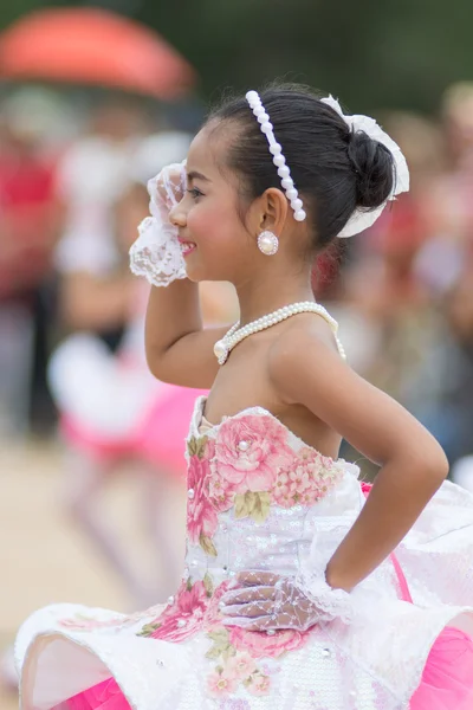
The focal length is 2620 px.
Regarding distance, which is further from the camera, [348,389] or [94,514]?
[94,514]

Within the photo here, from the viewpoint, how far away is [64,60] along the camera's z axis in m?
23.5

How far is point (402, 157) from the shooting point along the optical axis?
17.6ft

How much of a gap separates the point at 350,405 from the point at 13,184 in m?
16.3

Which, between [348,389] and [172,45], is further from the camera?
[172,45]

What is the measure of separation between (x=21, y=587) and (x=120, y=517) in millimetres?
3326

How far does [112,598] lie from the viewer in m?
11.3

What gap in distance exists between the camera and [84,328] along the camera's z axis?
41.1 feet

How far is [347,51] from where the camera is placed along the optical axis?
33.7 meters

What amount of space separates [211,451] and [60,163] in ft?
52.8

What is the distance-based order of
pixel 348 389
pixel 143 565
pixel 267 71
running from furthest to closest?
pixel 267 71 → pixel 143 565 → pixel 348 389

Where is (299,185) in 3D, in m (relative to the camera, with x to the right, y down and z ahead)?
(0.12, -0.32, 4.98)

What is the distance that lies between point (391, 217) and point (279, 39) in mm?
17798

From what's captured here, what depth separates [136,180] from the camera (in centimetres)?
1102

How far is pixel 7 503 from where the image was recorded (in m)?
15.8

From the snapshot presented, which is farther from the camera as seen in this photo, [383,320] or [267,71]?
[267,71]

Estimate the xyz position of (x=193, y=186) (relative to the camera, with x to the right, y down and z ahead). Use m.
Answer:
(-0.08, -0.33, 5.11)

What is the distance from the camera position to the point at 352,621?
474 centimetres

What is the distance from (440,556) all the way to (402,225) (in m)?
11.2

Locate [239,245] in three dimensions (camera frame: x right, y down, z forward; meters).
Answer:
(0.01, -0.21, 5.04)

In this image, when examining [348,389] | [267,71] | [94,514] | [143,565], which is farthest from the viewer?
[267,71]

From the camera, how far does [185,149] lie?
12.2 meters

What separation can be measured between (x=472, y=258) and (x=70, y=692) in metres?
8.04
